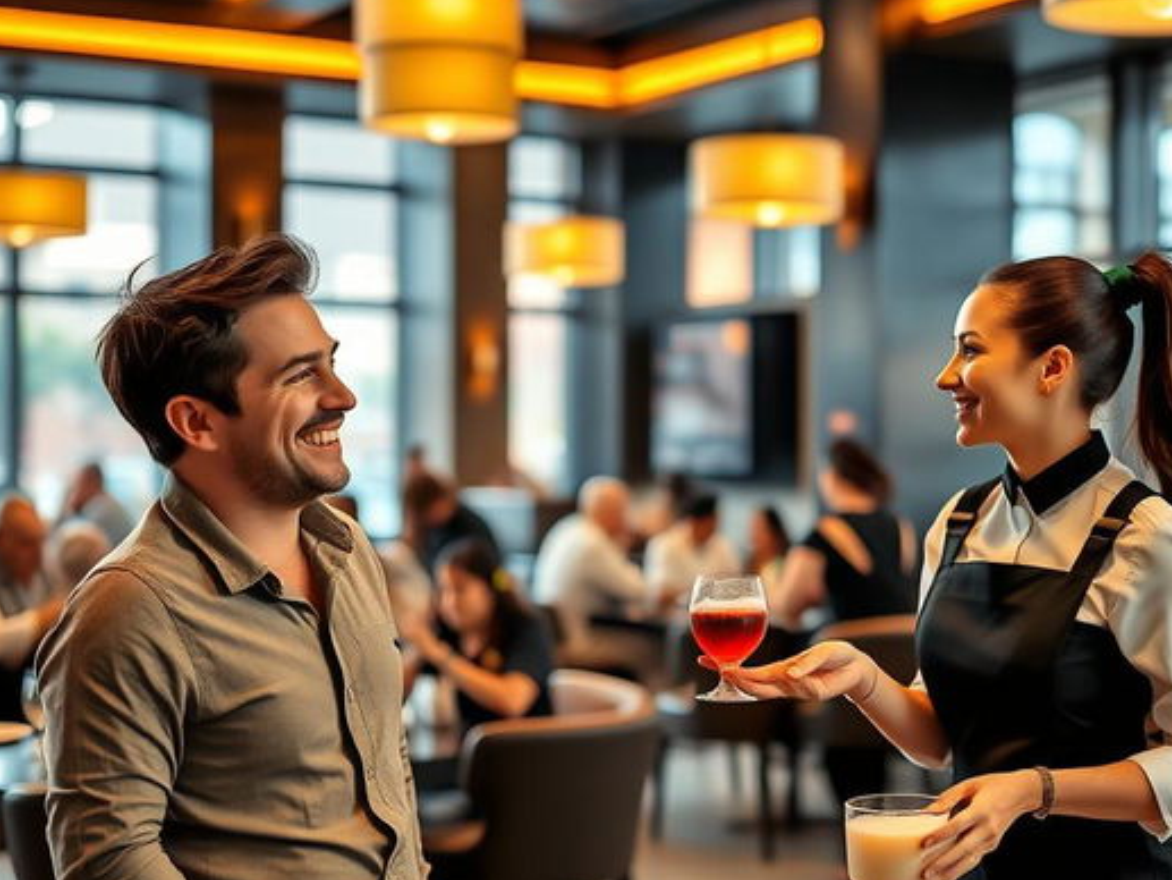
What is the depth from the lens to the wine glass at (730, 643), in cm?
221.7
